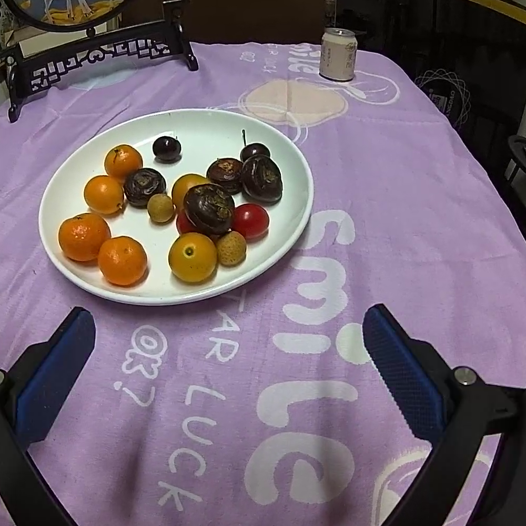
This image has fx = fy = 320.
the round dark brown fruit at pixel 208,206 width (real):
3.7cm
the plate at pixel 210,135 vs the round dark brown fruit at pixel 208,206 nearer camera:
The round dark brown fruit
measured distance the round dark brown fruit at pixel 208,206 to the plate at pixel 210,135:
16.1cm
